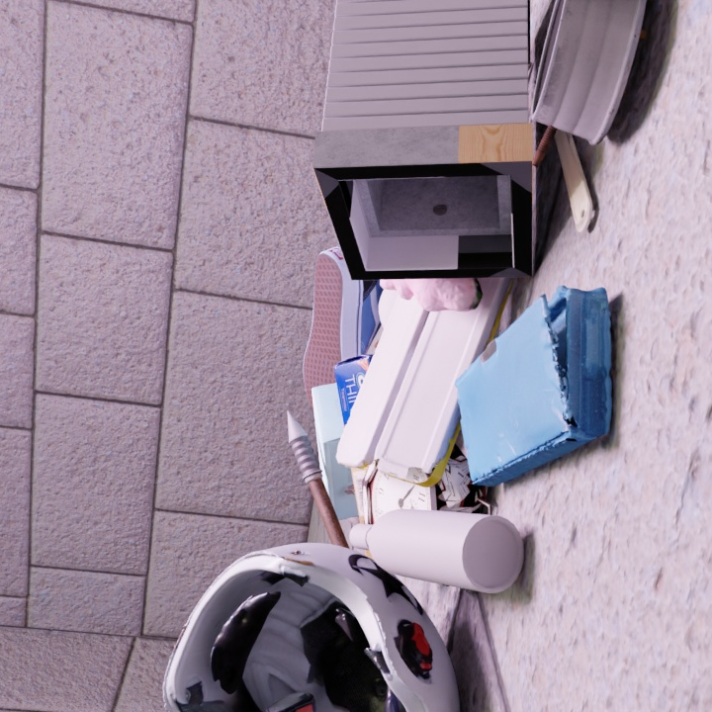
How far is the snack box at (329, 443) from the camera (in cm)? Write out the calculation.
Opposite edges: (328, 384), (350, 526)
Real size parallel to the image plane: about 16.1 cm
Size in pixels = sqrt((350 - 328)^2 + (526 - 384)^2) = 144 px
Focal length: about 910 px
Depth = focal length * real size / size in pixels = 910 * 16.1 / 144 = 101.7 cm
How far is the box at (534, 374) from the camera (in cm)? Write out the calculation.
Opposite edges: (603, 288), (474, 483)
Real size parallel to the image plane: about 15.6 cm
Size in pixels = sqrt((603 - 474)^2 + (483 - 288)^2) = 234 px
Depth = focal length * real size / size in pixels = 910 * 15.6 / 234 = 60.7 cm
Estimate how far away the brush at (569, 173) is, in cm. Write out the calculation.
Opposite edges: (544, 130), (589, 231)
Real size parallel to the image plane: about 7.9 cm
Size in pixels = sqrt((589 - 544)^2 + (231 - 130)^2) = 111 px
Depth = focal length * real size / size in pixels = 910 * 7.9 / 111 = 64.8 cm
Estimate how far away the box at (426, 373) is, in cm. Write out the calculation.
Opposite edges: (487, 277), (422, 474)
Real size parallel to the image plane: about 17.6 cm
Size in pixels = sqrt((487 - 422)^2 + (474 - 277)^2) = 207 px
Depth = focal length * real size / size in pixels = 910 * 17.6 / 207 = 77.4 cm
